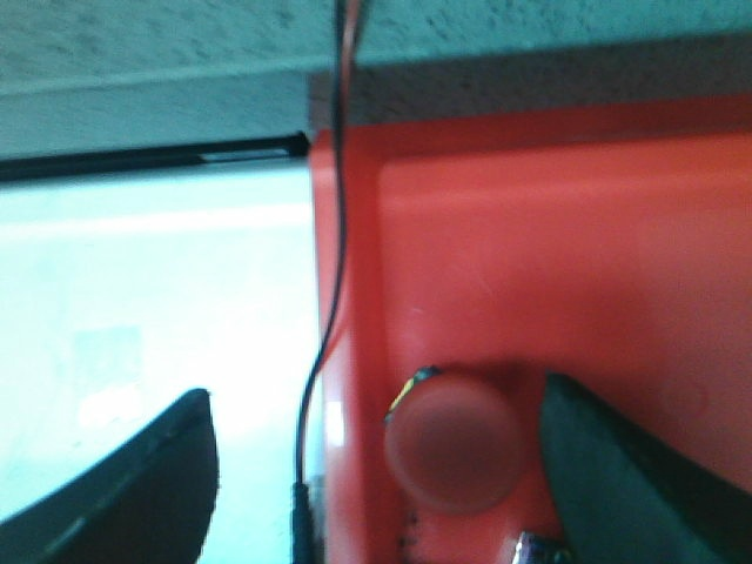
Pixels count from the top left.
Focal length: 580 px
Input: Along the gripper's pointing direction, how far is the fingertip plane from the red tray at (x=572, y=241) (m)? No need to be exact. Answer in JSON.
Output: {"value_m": 0.13}
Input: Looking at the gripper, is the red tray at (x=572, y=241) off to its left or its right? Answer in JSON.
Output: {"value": "right"}
